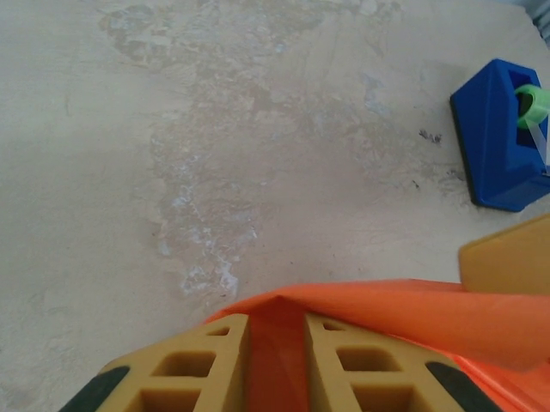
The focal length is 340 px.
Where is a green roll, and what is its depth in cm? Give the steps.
Pixel: (535, 98)
Edge pixels: (531, 84), (534, 123)
Size in the image = sqrt((534 - 531)^2 + (123 - 84)^2) = 39 px
True size: about 4.0 cm
Depth = focal length * true size / size in the image = 340 * 4.0 / 39 = 34.9 cm
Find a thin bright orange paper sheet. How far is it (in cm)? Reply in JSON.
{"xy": [495, 335], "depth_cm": 7.3}
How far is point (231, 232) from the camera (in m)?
0.269
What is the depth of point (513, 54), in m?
0.504
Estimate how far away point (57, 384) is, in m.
0.200
